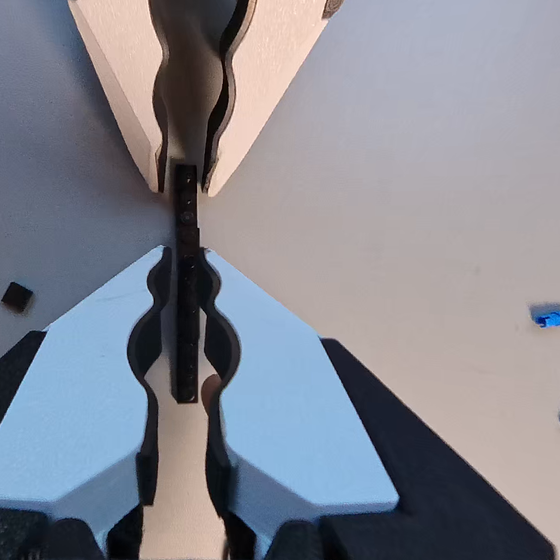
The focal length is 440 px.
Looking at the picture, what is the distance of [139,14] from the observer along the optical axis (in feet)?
0.354

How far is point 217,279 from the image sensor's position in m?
0.114

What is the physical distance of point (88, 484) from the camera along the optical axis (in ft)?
0.195

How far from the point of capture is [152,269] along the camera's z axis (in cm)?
11.3

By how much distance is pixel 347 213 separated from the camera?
182mm

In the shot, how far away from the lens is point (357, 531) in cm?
6.3

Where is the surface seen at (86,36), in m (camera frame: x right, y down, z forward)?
(-0.052, -0.065, 0.110)

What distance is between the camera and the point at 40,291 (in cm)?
14.3

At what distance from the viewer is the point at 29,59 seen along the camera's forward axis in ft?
0.474

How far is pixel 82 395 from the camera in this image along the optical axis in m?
0.074
